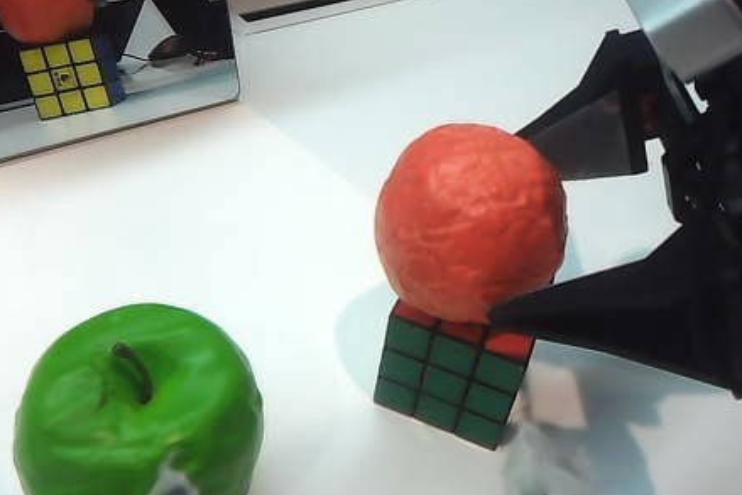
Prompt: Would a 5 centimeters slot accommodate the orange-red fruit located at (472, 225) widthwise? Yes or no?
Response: No

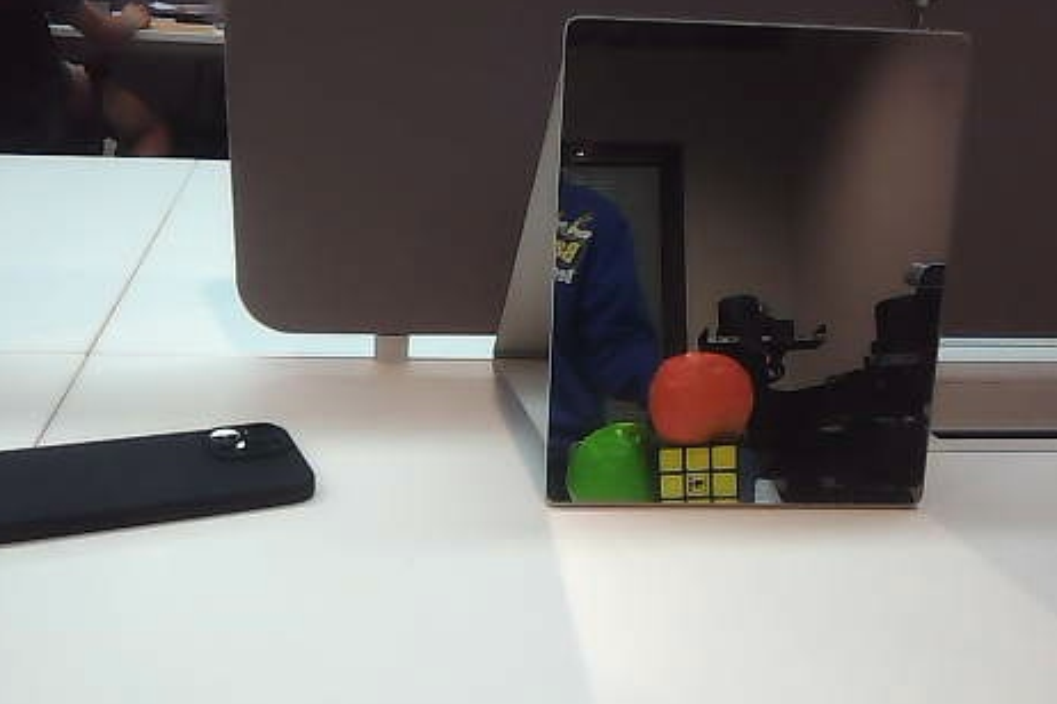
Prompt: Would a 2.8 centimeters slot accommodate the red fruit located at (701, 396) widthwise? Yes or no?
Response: No

